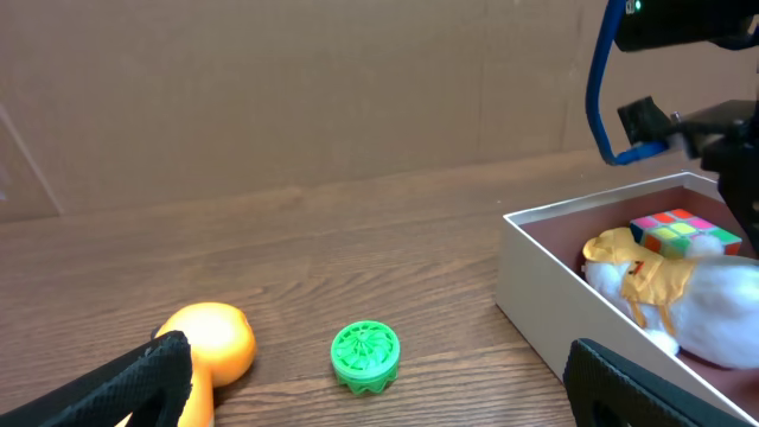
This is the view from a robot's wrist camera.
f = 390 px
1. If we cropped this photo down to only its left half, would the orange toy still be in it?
Yes
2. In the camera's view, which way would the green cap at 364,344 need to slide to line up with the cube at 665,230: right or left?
Right
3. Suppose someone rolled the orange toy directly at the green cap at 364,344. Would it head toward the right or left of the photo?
Right
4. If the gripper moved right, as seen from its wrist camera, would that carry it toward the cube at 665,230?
Yes
